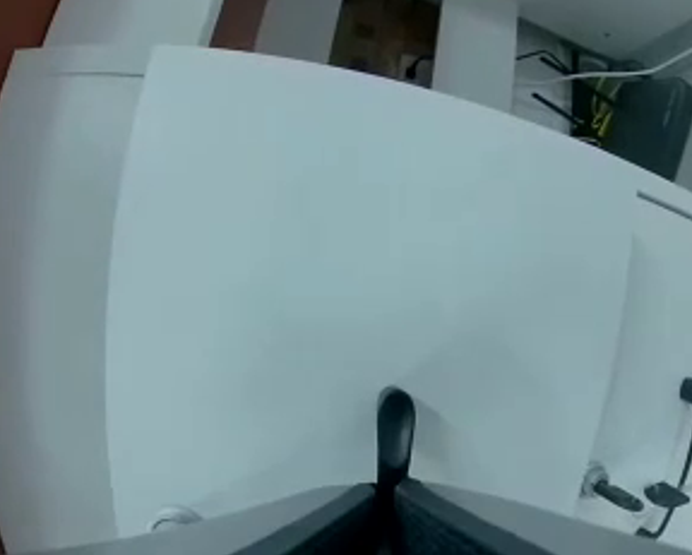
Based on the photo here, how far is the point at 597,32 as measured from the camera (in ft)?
1.748

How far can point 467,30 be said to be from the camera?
0.540m

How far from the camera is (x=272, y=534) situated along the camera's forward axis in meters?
0.068

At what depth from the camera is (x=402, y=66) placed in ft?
2.193

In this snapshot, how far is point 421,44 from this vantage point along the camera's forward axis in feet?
2.174

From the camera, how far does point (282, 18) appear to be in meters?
0.547

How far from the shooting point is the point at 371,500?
3.60 inches

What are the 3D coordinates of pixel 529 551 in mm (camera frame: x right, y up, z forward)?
(34, -53, 54)

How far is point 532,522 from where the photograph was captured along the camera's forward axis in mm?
65

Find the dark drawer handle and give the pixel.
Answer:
(392, 431)

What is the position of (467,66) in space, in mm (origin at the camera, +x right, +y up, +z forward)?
(193, 359, 542)
